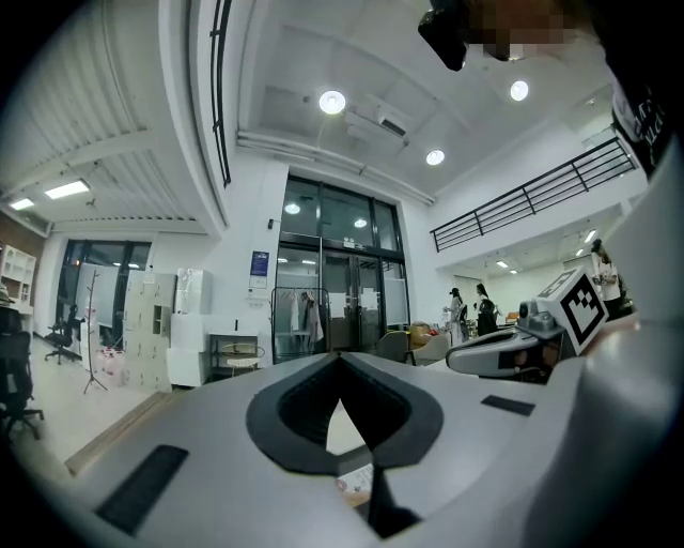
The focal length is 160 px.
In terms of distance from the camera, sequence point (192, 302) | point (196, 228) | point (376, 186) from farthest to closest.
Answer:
point (376, 186) > point (196, 228) > point (192, 302)

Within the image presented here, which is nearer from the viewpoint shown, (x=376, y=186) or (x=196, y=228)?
(x=196, y=228)

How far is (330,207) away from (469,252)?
13.043 feet

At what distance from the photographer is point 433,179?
452.9cm

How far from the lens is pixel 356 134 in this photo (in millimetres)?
3079

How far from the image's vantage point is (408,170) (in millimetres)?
4407

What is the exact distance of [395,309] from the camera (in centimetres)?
399.1

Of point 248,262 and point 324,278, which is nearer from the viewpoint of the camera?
point 248,262

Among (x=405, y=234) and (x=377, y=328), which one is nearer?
(x=377, y=328)

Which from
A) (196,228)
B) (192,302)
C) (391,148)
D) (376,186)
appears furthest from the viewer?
(376,186)

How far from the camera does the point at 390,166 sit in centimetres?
436.8

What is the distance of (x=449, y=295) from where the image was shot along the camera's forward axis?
4668mm

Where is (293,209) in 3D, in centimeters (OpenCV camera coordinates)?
(-100.5, -148.9, 344.4)

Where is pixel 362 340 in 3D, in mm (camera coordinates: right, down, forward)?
(561, 1479, 3427)

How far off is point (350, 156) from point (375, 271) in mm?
3292

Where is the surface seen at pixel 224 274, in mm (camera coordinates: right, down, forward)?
(-1862, -4, 2353)

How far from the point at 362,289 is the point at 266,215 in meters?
2.593

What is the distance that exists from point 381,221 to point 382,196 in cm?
75.2

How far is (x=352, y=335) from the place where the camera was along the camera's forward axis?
11.021ft

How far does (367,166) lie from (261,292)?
383.6 centimetres

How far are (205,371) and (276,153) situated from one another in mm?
4578

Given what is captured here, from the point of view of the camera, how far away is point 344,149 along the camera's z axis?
385.2cm

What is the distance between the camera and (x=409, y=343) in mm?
3527
